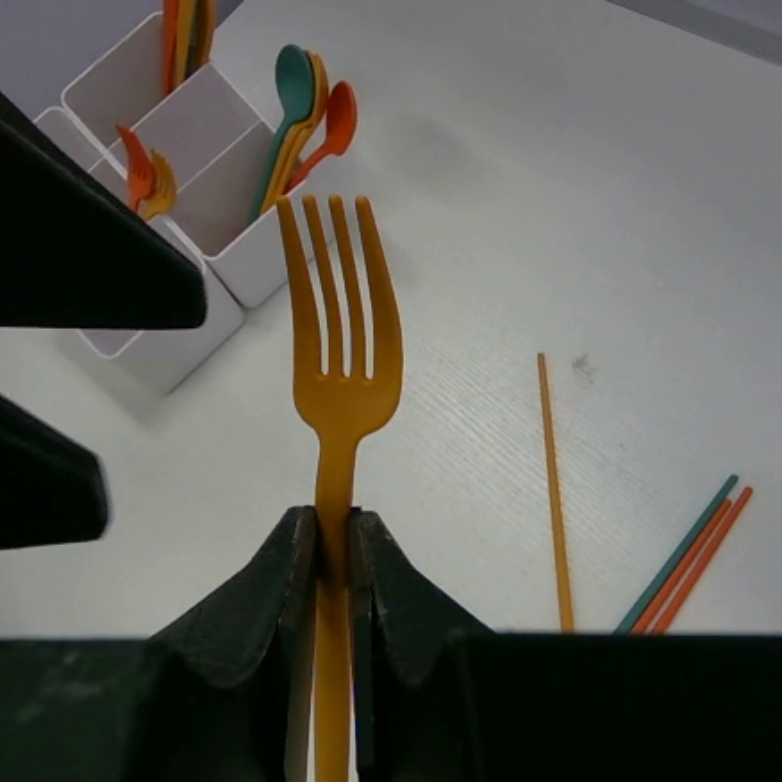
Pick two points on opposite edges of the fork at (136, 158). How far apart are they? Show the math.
Physical size ~ 4.2 cm
Edges: (132, 130), (143, 199)
Size in pixels = sqrt((143 - 132)**2 + (199 - 130)**2) = 70 px
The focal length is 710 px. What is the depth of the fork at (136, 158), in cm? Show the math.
Distance = focal length * physical size / size in pixels = 710 * 4.2 / 70 = 42.6 cm
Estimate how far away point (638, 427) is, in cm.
41.7
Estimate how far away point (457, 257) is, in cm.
49.6
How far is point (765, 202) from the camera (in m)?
0.444
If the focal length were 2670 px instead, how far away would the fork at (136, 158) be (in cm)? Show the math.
Distance = focal length * physical size / size in pixels = 2670 * 4.2 / 70 = 160.2 cm
